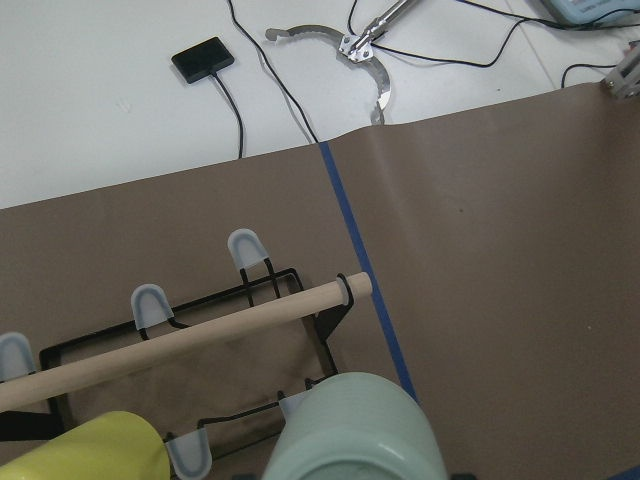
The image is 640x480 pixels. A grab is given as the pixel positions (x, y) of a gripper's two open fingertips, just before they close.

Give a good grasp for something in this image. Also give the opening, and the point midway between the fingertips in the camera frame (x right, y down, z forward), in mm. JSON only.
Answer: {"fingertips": [[128, 342], [184, 294]], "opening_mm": 44, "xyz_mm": [-104, 48, 297]}

